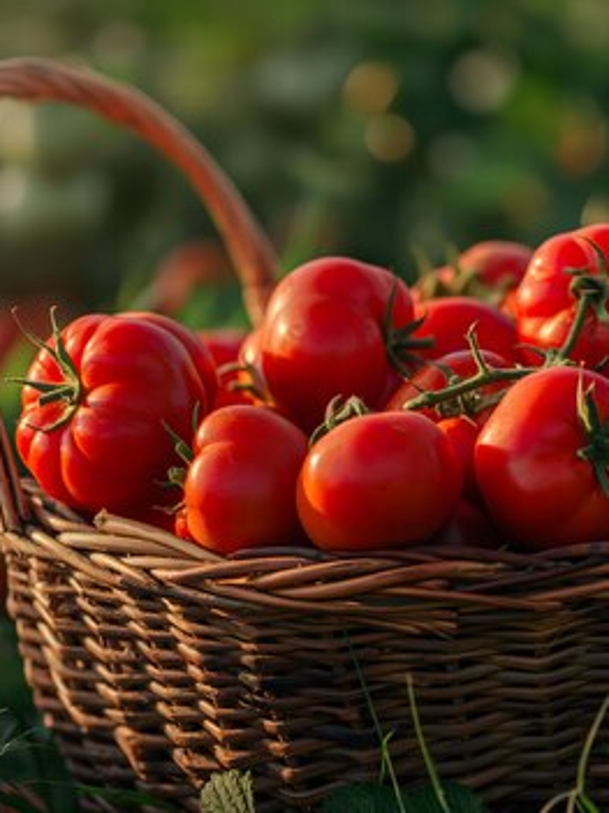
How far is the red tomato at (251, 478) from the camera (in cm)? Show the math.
Opposite edges: (242, 405), (242, 551)
Real size ≈ 5.2 cm
Apparent size = 551 − 405 = 146 px
Focal length ≈ 3300 px
Depth = focal length × real size / apparent size = 3300 × 5.2 / 146 = 117.5 cm
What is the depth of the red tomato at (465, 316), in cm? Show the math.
Opposite edges: (415, 334), (519, 339)
Real size ≈ 4.1 cm
Apparent size = √((519 − 415)² + (339 − 334)²) = 104 px
Depth = focal length × real size / apparent size = 3300 × 4.1 / 104 = 130.1 cm
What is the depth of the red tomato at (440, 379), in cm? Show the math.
Opposite edges: (385, 408), (511, 363)
Real size ≈ 5.1 cm
Apparent size = √((511 − 385)² + (408 − 363)²) = 134 px
Depth = focal length × real size / apparent size = 3300 × 5.1 / 134 = 125.6 cm
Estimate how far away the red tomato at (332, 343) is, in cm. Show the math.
Opposite edges: (310, 261), (310, 430)
Real size ≈ 6.5 cm
Apparent size = 430 − 261 = 169 px
Depth = focal length × real size / apparent size = 3300 × 6.5 / 169 = 126.9 cm
